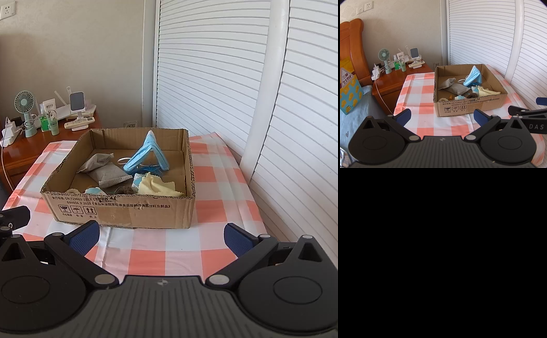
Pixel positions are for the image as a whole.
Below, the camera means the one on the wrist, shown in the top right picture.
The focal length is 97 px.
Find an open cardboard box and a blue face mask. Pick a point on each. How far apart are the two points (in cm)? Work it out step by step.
Open cardboard box: at (469, 105), depth ≈ 29.1 cm
Blue face mask: at (474, 76), depth ≈ 38.3 cm
Difference in the image plane ≈ 10.9 cm
Depth difference = 38.3 − 29.1 = 9.2 cm
Total distance = √(difference in the image plane² + depth difference²) = √(10.9² + 9.2²) = 14.3 cm
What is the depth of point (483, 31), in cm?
55.1
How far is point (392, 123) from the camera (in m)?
0.074
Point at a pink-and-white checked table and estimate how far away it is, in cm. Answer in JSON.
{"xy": [420, 90], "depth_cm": 44.1}
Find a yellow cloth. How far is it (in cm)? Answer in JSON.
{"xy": [486, 91], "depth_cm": 33.8}
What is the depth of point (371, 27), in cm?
57.3
